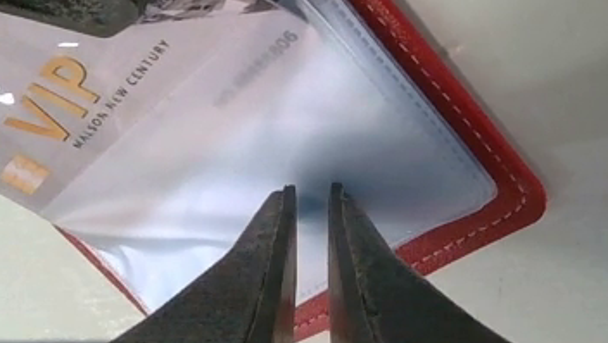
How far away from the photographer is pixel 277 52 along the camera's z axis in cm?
13.4

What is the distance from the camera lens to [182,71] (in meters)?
0.139

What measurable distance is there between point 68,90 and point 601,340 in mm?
118

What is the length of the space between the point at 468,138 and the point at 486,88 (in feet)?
0.033

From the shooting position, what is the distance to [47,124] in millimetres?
151

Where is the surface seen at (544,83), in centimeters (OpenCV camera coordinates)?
(4.2, -1.6, 12.9)

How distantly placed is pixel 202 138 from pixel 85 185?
0.105 feet

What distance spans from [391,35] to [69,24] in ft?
0.180

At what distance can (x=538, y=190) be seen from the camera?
5.49 inches

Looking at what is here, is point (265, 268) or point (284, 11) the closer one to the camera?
point (265, 268)

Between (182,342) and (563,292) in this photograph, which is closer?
(182,342)

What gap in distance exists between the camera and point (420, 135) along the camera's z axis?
13.7cm

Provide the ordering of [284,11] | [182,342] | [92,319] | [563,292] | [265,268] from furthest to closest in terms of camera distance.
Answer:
[92,319]
[563,292]
[284,11]
[265,268]
[182,342]

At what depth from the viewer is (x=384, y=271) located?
101mm

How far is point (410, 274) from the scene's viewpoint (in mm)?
101

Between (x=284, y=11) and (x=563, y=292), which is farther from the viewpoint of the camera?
(x=563, y=292)

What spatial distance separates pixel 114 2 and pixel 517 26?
67 mm

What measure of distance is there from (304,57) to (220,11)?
17 mm

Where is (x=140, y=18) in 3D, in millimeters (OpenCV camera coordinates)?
(-27, -25, 121)

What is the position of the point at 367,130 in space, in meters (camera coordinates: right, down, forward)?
(0.012, -0.008, 0.139)

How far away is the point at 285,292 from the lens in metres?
0.107

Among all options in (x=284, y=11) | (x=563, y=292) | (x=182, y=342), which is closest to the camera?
(x=182, y=342)

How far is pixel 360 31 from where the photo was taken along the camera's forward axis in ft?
0.426
